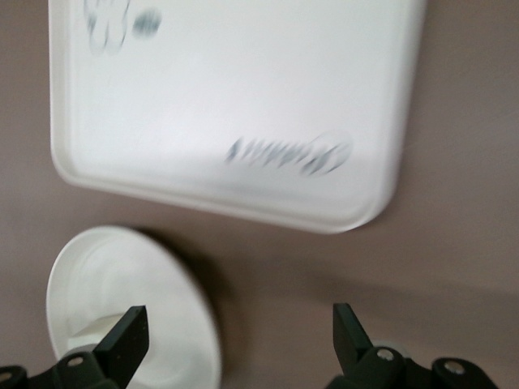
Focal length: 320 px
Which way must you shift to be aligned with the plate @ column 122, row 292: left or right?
left
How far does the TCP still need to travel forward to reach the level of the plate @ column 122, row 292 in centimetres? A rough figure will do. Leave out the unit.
13
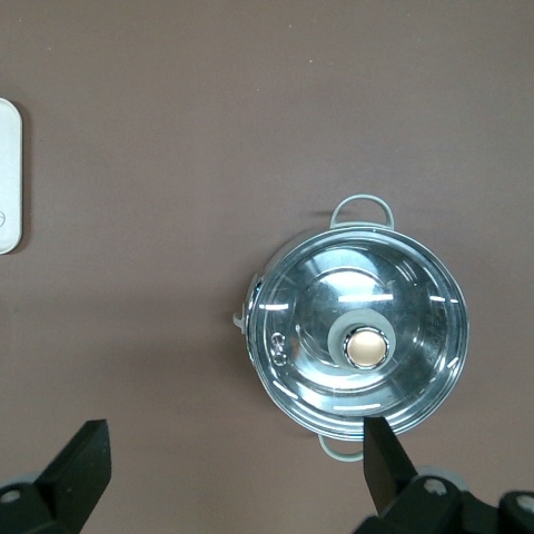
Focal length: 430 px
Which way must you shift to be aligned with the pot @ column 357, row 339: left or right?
right
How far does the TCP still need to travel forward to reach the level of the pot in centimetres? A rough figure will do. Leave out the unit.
25
